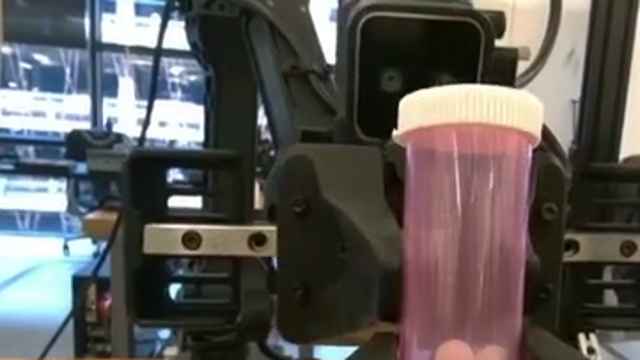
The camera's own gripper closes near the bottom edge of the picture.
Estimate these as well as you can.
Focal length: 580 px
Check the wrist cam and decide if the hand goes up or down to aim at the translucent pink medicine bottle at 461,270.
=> Up
